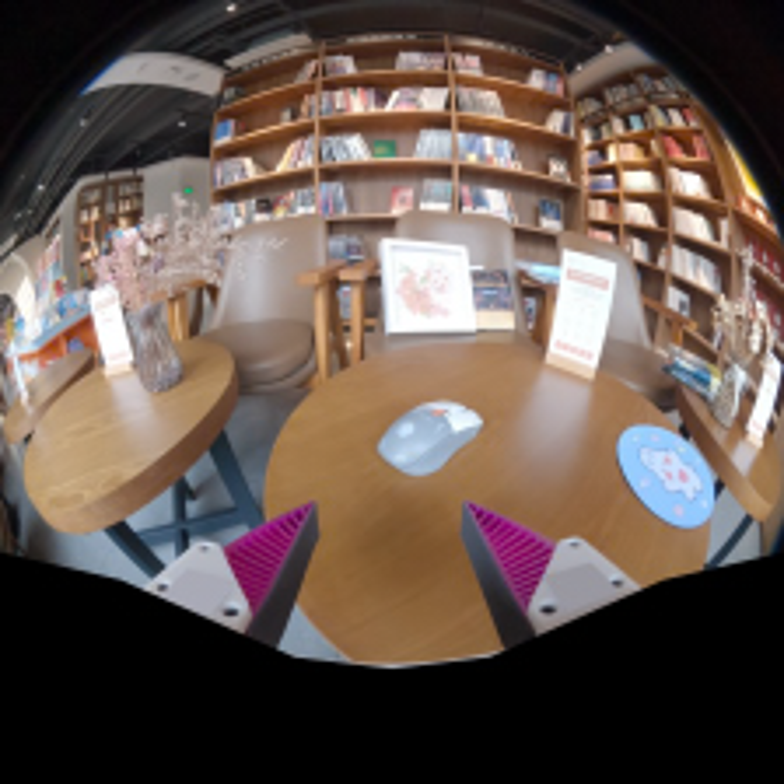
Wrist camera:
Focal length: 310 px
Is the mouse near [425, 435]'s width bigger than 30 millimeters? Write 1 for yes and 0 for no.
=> 1
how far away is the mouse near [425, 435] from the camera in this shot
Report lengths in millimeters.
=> 300 millimeters
